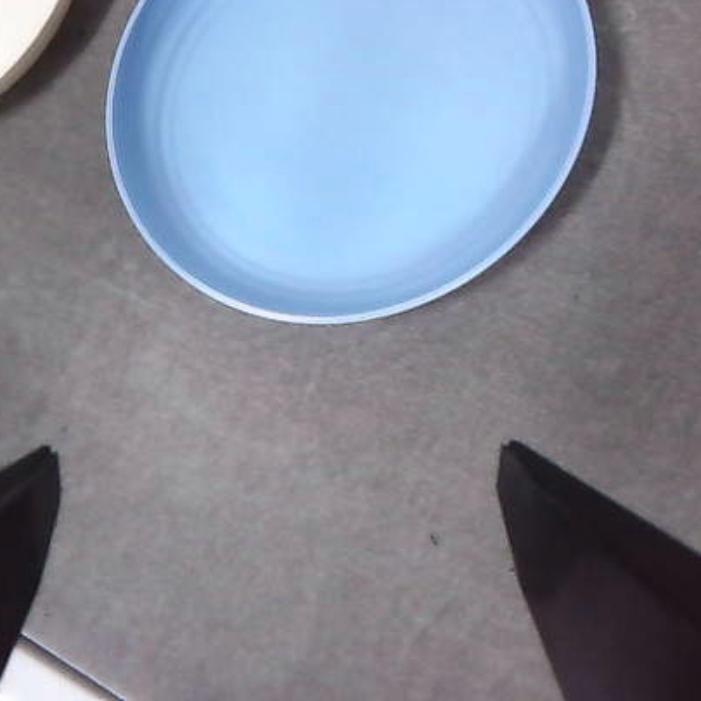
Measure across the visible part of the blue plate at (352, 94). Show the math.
True span ≈ 19.8 cm
Edge pixels: (109, 96), (592, 96)
Apparent span = 592 - 109 = 483 px
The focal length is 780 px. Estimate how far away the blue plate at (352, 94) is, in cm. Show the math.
Distance from the camera = focal length × true span / apparent span = 780 × 19.8 / 483 = 32.0 cm
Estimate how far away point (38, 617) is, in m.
0.325
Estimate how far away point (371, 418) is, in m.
0.309
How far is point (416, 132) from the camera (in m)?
0.325
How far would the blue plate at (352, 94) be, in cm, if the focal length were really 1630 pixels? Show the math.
Distance from the camera = focal length × true span / apparent span = 1630 × 19.8 / 483 = 66.8 cm
